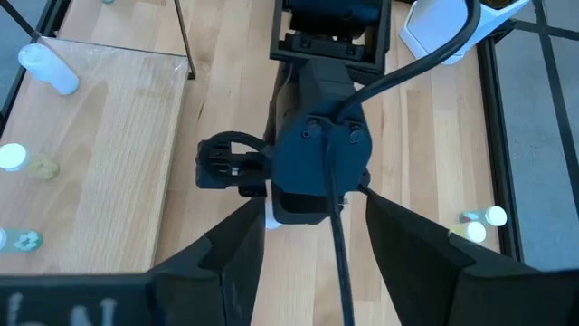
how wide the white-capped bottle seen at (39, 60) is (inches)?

approx. 1.3 in

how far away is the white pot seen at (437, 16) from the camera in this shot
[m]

approx. 0.446 m

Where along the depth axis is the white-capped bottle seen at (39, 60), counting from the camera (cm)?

approx. 32.2 cm

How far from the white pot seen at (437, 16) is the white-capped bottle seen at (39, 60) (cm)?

approx. 53.1 cm

